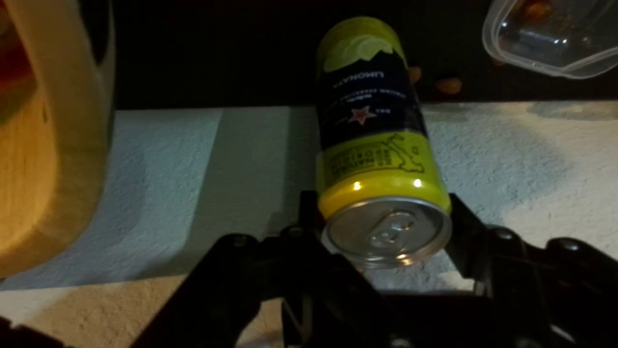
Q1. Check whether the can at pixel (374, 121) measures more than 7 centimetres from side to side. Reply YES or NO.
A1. NO

